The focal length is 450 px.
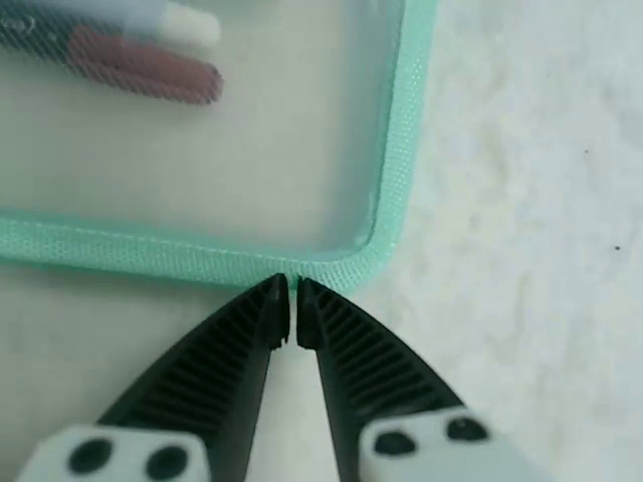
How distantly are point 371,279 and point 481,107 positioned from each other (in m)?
0.082

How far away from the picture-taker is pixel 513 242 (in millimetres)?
177

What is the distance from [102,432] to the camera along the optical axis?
0.257 ft

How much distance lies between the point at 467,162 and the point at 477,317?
60mm

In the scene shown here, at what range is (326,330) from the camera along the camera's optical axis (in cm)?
11.5

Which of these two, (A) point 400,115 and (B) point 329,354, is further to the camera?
(A) point 400,115

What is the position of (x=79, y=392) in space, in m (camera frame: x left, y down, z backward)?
(0.082, 0.049, -0.149)

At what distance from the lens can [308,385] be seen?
0.520 feet

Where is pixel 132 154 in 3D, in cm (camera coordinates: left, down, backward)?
(6.9, -3.0, -15.7)

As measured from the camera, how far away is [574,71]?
0.612 ft

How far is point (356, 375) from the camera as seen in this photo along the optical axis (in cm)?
9.9

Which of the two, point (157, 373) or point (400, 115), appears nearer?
point (157, 373)

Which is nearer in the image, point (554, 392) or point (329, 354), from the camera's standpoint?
point (329, 354)

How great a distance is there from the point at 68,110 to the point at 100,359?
0.281 feet

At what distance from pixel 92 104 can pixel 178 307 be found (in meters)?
0.076

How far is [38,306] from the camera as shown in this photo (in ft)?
0.494

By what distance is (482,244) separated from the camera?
6.89 inches

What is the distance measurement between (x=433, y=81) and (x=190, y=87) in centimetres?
9.2

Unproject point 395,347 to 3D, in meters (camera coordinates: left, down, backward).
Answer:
(-0.015, 0.025, -0.106)

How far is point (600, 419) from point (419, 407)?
128 mm

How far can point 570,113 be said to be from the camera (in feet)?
0.606
